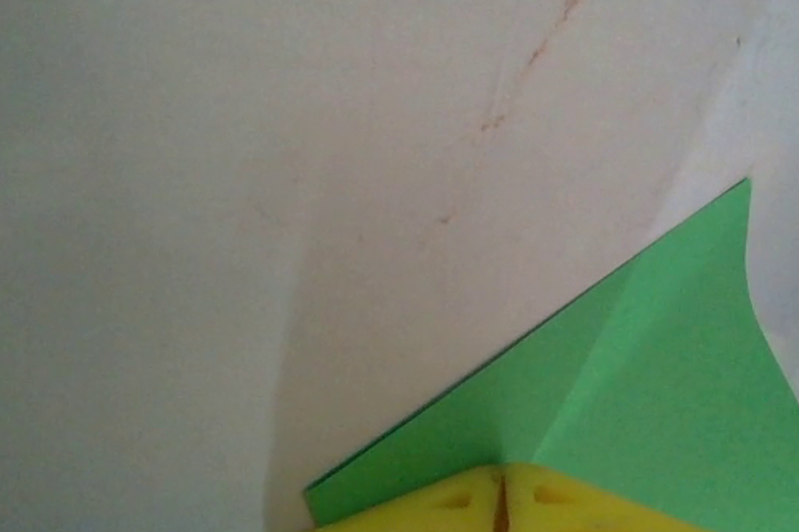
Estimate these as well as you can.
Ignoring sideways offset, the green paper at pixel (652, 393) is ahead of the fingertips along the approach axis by 1.0 in.
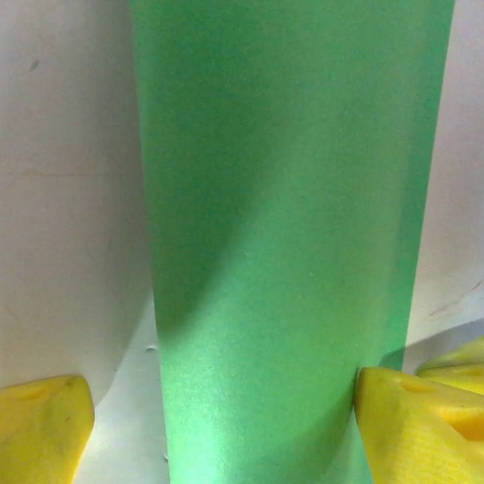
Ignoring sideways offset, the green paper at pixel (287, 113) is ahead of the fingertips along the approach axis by 0.4 in.
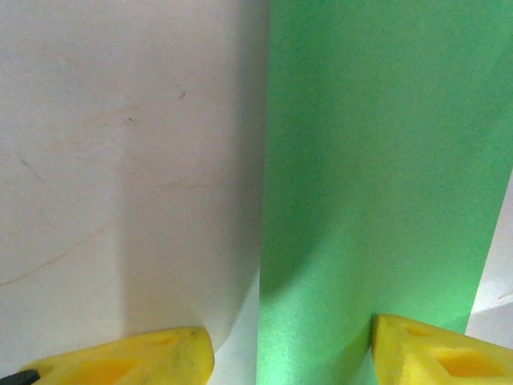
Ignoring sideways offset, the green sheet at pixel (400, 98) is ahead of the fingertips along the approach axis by 0.5 in.
